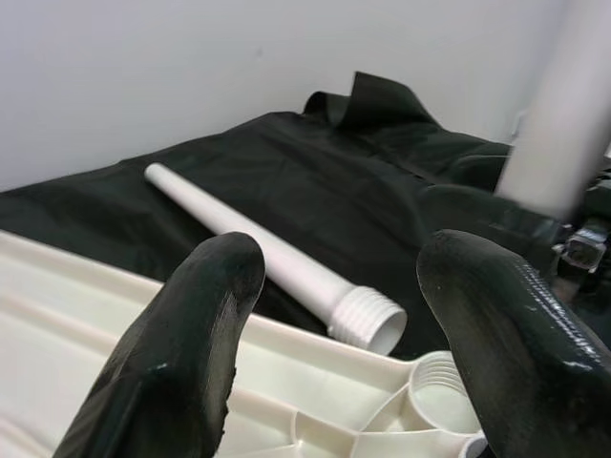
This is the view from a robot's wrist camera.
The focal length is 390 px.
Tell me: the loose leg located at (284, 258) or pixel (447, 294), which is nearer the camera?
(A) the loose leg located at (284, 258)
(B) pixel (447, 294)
(B) pixel (447, 294)
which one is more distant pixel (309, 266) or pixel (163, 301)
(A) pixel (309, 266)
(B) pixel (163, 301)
(A) pixel (309, 266)
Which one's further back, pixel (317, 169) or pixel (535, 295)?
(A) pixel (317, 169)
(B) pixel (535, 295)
(A) pixel (317, 169)
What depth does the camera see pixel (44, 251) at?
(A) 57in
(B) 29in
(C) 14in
(C) 14in
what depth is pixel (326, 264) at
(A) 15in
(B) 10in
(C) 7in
(A) 15in
